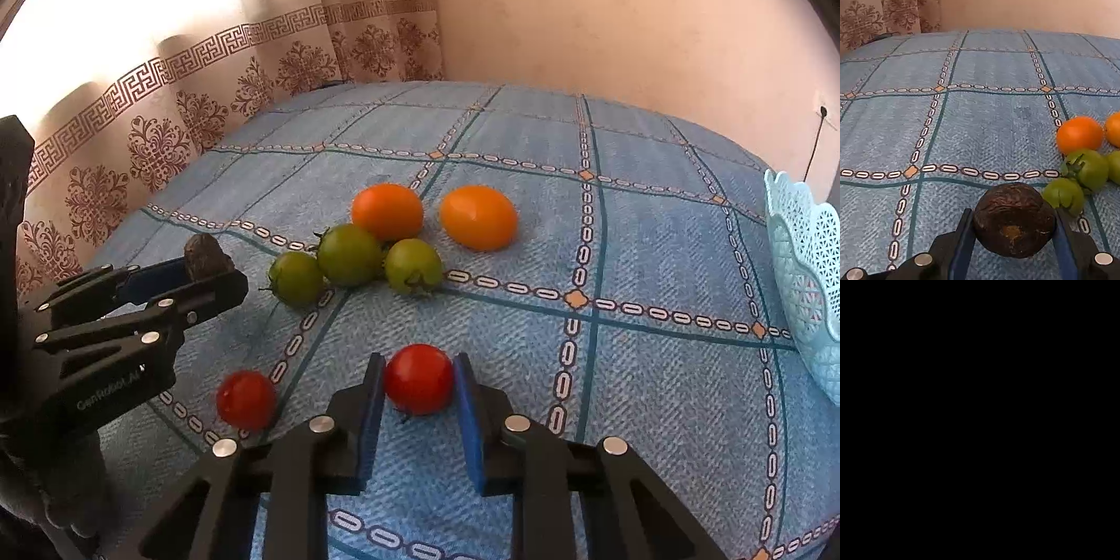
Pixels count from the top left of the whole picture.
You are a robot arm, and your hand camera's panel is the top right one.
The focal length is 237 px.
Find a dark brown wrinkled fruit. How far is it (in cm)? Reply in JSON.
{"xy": [1013, 220], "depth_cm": 10.0}
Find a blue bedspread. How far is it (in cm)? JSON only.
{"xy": [869, 139], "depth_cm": 19.6}
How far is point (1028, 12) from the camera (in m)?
0.980
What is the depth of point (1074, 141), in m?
0.179
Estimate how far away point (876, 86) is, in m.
0.265
